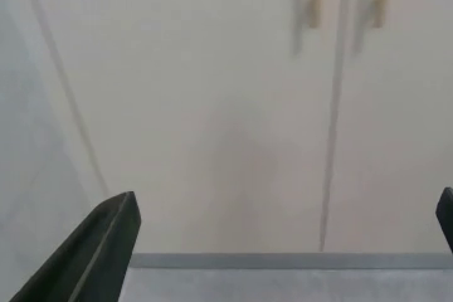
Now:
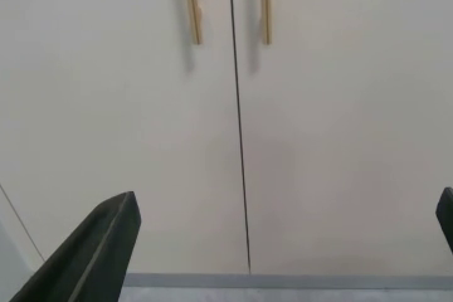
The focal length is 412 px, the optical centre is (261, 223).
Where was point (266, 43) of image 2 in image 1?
[376, 26]
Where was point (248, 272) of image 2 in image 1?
[319, 250]
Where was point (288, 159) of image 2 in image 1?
[377, 137]
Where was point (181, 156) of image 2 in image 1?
[275, 136]
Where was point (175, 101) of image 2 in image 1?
[279, 81]
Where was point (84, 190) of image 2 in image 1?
[175, 171]
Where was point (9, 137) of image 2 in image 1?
[111, 119]
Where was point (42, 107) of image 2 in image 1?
[149, 89]
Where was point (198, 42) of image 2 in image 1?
[312, 26]
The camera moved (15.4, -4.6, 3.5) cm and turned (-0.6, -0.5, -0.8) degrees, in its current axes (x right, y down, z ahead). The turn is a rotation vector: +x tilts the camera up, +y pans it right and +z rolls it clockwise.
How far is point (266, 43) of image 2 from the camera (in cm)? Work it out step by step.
Same point in image 1: (376, 26)
Lens distortion: small
Without the rotation = (376, 26) rotated by (0.6, 0.5, 0.8) degrees = (383, 22)
Shift in x = 383 − 266 = 117 px
Pixels from centre = 383 − 261 = 122 px
Depth = (focal length × move right − pixels from centre × move ahead) / shift = (412 × 15.4 − 122 × 3.5) / 117 = (6344.8 − 427) / 117 = 5917.8 / 117 = 50.6 cm
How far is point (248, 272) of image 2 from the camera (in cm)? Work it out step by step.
Same point in image 1: (319, 250)
Lens distortion: small
Without the rotation = (319, 250) rotated by (0.6, 0.5, 0.8) degrees = (322, 247)
Shift in x = 322 − 248 = 74 px
Pixels from centre = 322 − 261 = 61 px
Depth = (focal length × move right − pixels from centre × move ahead) / shift = (412 × 15.4 − 61 × 3.5) / 74 = (6344.8 − 213.5) / 74 = 6131.3 / 74 = 82.9 cm
